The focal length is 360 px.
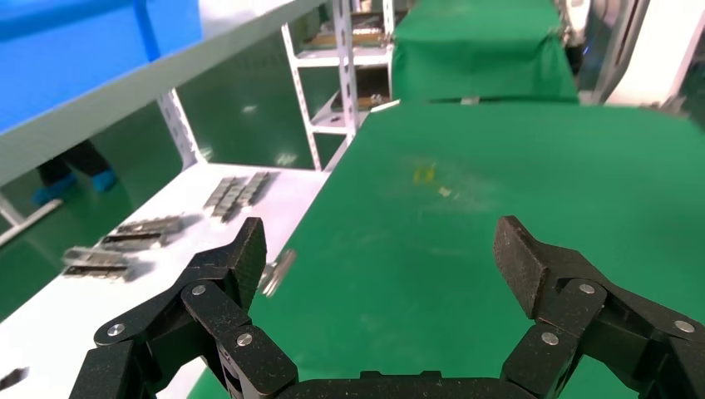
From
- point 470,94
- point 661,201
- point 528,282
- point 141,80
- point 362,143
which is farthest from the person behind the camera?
point 470,94

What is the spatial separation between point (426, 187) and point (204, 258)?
1.586 feet

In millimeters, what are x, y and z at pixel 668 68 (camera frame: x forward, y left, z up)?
(1505, -1322, 568)

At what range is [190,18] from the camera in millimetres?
307

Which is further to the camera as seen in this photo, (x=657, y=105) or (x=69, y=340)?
(x=657, y=105)

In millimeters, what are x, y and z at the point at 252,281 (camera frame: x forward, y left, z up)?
(133, 37, -29)

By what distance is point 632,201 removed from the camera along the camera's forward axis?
50.4cm

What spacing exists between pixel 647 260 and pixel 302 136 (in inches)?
89.80

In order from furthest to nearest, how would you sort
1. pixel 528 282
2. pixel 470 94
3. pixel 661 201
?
pixel 470 94 > pixel 661 201 > pixel 528 282

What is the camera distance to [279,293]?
0.441m

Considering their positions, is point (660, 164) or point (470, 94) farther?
point (470, 94)

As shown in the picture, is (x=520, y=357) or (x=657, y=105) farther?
(x=657, y=105)

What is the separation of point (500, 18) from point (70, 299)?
1601 mm

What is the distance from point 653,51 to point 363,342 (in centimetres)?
184.4

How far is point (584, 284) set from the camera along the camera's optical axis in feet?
0.343

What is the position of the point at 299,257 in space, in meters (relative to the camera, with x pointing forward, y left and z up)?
(0.486, 0.072, -0.072)

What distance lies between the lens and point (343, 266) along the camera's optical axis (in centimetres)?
46.5

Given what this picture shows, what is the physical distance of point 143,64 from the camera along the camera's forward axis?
279 mm

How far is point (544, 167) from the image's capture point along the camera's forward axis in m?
0.584

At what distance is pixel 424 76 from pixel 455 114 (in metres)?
0.694

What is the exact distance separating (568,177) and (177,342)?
1.985 feet

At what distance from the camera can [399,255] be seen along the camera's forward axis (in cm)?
47.1

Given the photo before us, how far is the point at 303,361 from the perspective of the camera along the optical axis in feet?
1.209
